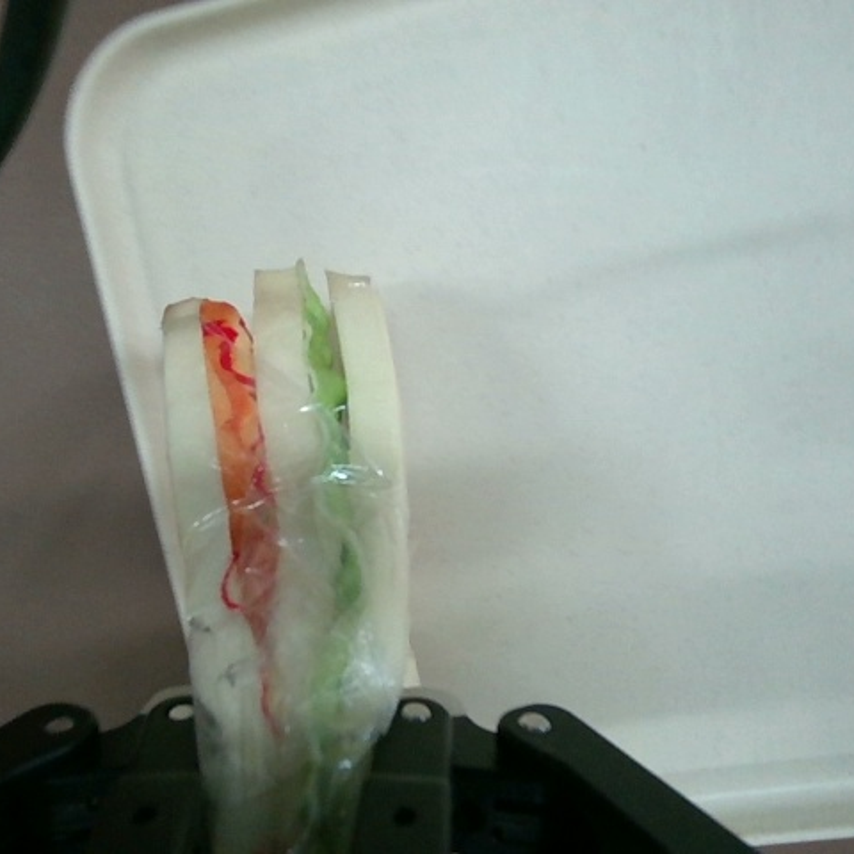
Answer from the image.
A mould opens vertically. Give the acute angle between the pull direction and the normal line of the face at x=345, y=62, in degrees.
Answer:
0°
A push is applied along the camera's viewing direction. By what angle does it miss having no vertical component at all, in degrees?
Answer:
82°
